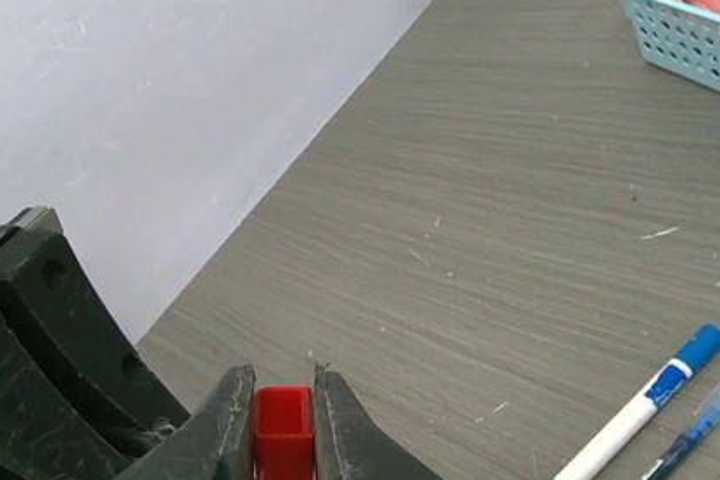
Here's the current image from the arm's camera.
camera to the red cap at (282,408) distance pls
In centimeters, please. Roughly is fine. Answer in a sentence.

The range from the camera to the red cap at (282,408) is 13 centimetres.

